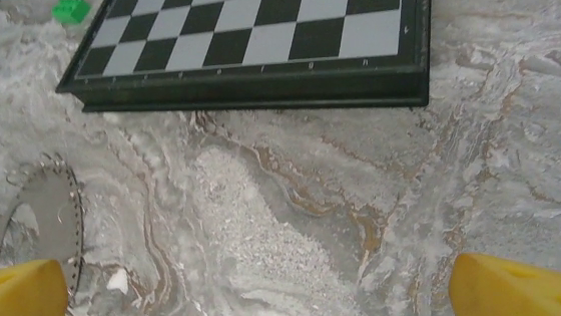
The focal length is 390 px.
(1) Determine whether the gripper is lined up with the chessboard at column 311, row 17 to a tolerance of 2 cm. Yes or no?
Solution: no
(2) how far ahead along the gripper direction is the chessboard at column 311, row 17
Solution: Estimated 25.3 cm.
